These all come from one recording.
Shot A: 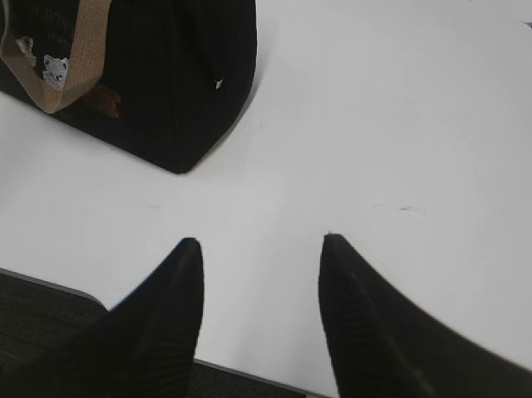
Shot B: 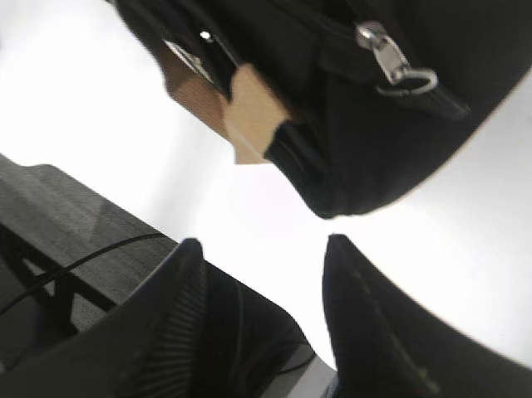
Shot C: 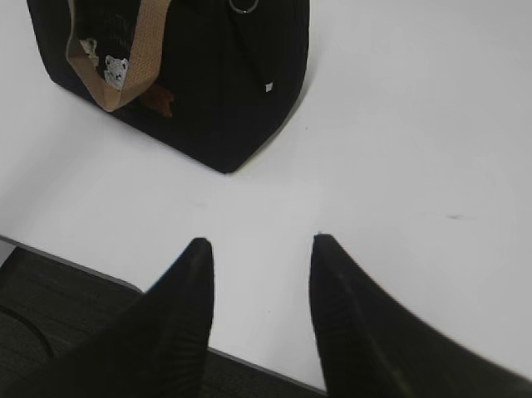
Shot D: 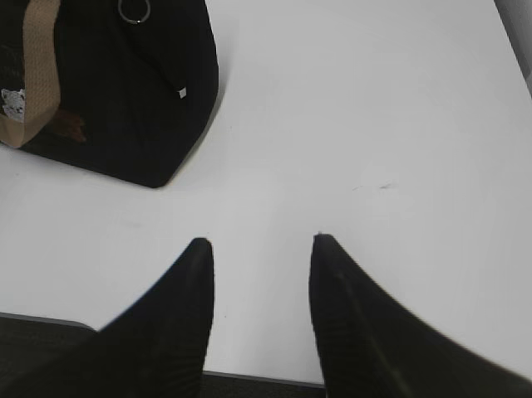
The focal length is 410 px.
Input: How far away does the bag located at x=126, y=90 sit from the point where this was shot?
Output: Around 0.315 metres
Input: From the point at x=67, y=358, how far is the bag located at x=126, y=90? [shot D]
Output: Around 0.281 metres
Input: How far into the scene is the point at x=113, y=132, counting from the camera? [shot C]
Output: Around 0.436 metres
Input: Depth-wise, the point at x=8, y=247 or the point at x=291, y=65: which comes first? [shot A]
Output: The point at x=8, y=247
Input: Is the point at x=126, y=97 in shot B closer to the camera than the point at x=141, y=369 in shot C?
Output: No
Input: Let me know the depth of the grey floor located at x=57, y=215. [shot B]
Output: Around 1.610 metres
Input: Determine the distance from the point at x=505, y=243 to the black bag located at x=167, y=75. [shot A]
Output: Around 0.334 metres
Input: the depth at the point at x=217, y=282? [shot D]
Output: Around 0.341 metres
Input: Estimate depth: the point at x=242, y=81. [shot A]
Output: Around 0.416 metres
